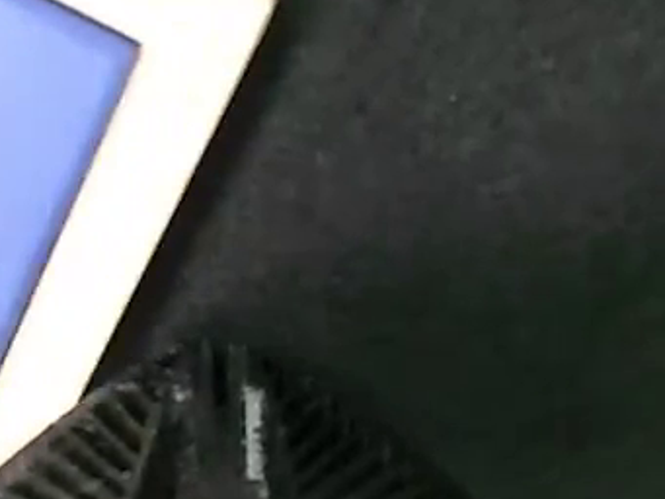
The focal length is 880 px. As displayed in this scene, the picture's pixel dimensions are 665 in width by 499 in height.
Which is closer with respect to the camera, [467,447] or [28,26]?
[28,26]

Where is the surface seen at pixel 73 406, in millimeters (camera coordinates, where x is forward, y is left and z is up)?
(114, 34, -21)

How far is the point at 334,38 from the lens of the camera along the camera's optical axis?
3.89 inches

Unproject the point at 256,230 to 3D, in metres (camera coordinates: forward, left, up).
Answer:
(0.108, 0.009, 0.002)

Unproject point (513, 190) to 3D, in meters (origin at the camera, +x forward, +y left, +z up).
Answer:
(0.108, -0.022, 0.007)

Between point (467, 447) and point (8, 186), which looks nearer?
point (8, 186)

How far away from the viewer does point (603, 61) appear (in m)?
0.101

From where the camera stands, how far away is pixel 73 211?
104mm

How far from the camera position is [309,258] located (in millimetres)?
110

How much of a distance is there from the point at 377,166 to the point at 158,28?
30mm

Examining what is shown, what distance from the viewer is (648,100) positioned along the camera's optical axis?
0.104 meters

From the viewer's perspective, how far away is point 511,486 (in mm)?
127

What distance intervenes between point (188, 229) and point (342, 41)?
29 mm

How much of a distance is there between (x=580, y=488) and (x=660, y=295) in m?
0.031

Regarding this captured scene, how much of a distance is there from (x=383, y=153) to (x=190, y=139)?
23mm

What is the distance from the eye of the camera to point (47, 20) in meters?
0.094

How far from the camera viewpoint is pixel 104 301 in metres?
0.109

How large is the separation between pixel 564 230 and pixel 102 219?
2.20 inches

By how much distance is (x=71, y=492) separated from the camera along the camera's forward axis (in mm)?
98

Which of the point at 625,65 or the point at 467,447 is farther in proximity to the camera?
the point at 467,447

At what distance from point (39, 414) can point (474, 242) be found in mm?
61
